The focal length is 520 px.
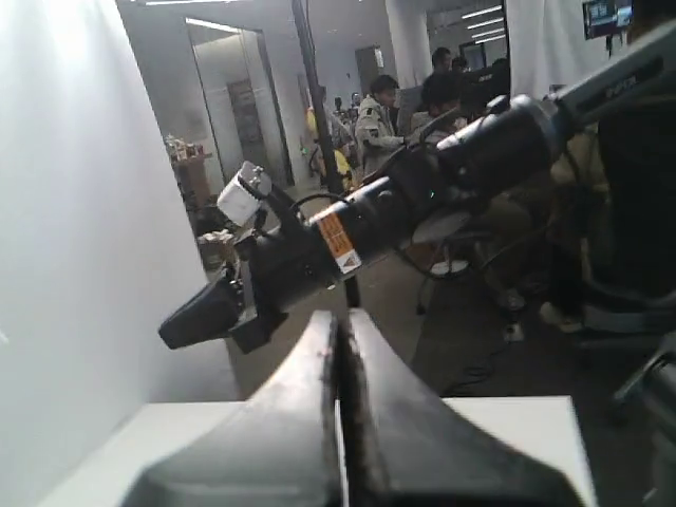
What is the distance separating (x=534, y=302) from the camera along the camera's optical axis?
7.996 ft

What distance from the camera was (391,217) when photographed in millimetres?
411

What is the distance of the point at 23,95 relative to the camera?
711mm

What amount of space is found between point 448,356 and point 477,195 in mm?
1855

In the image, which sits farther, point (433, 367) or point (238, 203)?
point (433, 367)

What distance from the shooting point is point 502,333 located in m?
2.247

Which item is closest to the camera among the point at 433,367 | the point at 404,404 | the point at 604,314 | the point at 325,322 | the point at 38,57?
the point at 404,404

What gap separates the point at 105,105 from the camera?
839 millimetres

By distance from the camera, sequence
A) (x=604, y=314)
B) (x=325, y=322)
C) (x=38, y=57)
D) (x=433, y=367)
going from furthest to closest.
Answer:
(x=433, y=367)
(x=604, y=314)
(x=38, y=57)
(x=325, y=322)

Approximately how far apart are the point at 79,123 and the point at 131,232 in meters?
0.194

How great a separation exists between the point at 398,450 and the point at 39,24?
85.5cm

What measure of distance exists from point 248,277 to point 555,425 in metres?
0.446

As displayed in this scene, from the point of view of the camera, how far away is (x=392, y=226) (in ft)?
1.353

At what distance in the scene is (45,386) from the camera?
74.1cm

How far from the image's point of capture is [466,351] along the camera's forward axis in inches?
85.03

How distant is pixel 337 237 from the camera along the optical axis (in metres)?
0.416

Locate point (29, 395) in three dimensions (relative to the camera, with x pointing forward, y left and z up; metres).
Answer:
(0.718, 0.420, -0.226)

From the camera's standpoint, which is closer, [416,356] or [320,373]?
[320,373]

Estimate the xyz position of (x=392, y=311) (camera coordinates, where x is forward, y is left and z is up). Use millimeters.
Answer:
(2724, -295, -424)

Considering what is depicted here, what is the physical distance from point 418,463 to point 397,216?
1.159 feet

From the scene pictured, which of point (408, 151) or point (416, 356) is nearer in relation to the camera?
point (408, 151)

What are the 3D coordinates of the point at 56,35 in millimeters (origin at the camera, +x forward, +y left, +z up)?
(761, 405, 282)

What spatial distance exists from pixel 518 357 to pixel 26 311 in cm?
180.1
